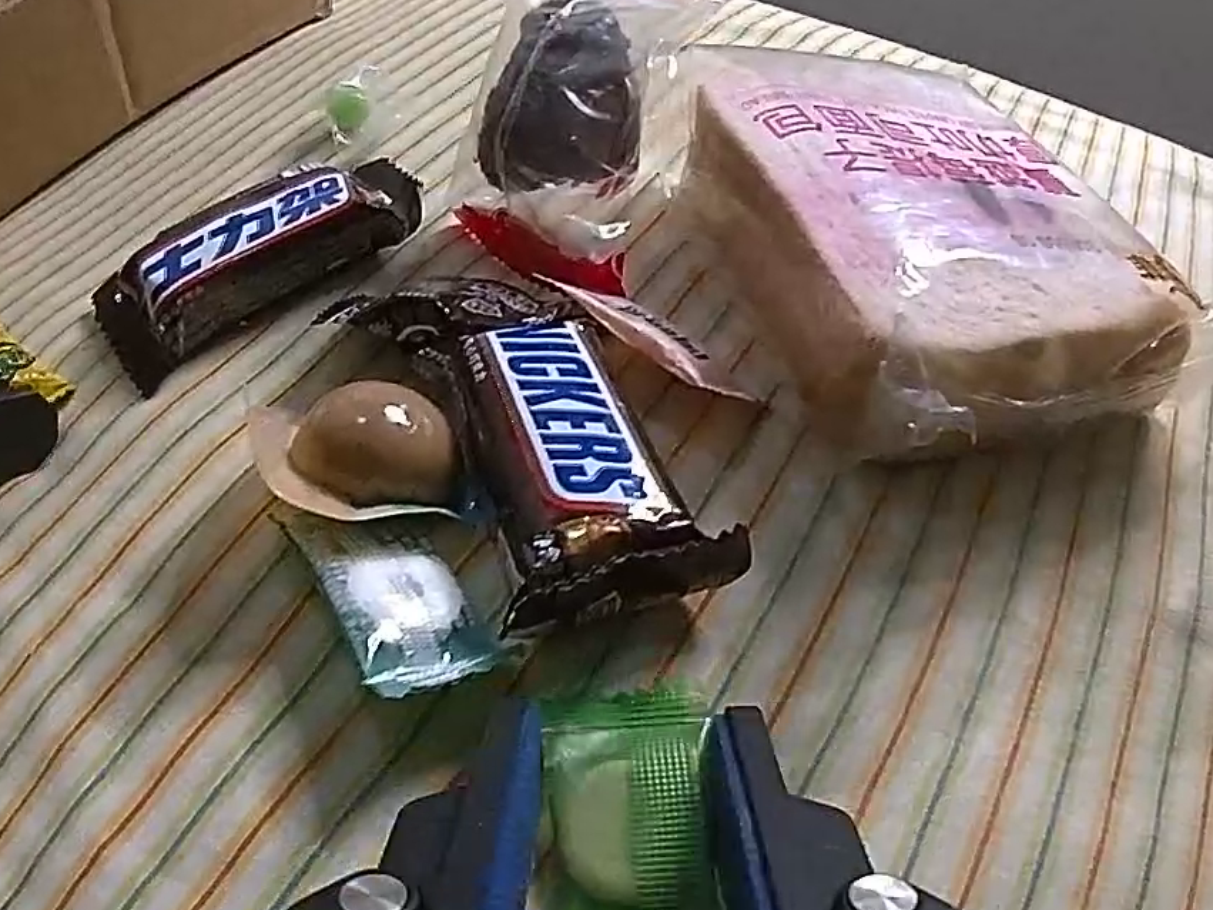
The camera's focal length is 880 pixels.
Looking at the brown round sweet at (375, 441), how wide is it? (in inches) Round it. Maybe 1 in.
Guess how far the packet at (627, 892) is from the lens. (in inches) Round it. About 4 in.
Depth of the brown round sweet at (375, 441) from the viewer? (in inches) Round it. Close to 5 in.
